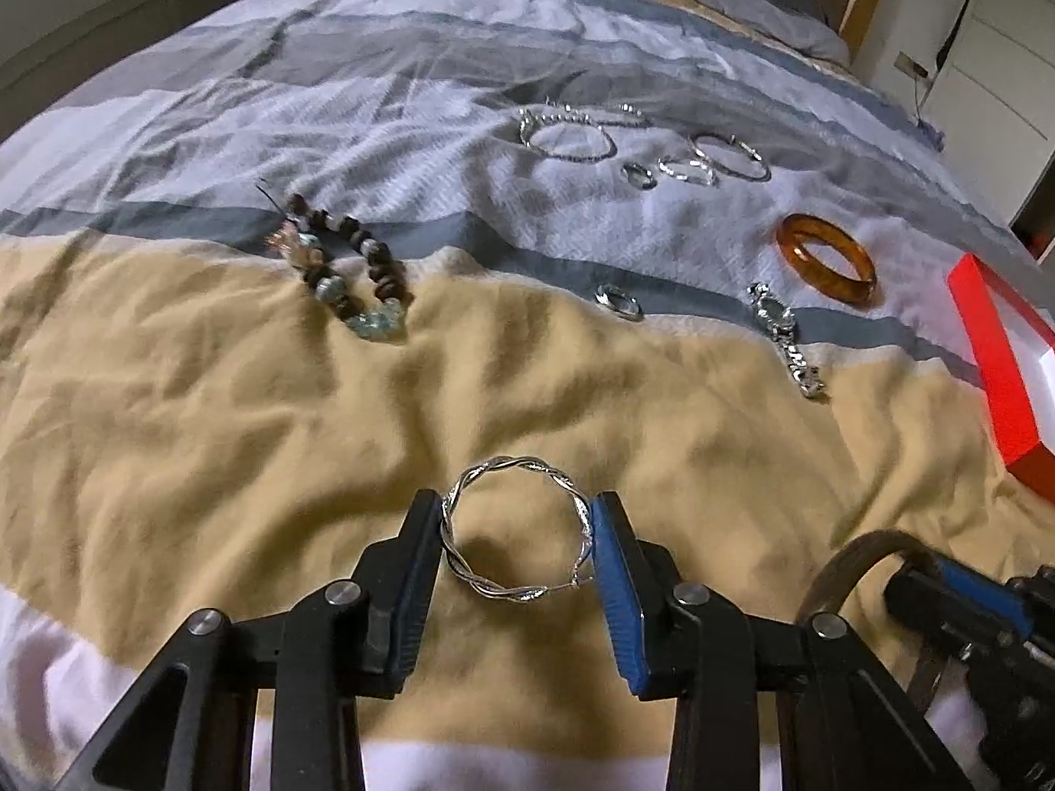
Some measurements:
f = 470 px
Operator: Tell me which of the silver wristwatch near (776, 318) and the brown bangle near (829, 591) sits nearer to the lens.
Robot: brown bangle
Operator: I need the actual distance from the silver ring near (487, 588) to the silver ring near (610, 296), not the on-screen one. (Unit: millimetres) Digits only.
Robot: 131
